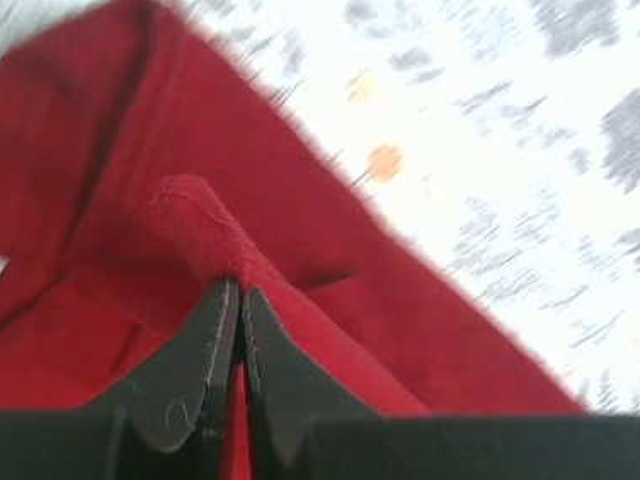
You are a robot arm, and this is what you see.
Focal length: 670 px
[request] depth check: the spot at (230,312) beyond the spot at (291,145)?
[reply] No.
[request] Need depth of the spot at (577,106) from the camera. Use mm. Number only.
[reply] 385
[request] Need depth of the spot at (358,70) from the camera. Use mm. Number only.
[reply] 307
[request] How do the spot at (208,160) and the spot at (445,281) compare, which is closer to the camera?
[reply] spot at (208,160)
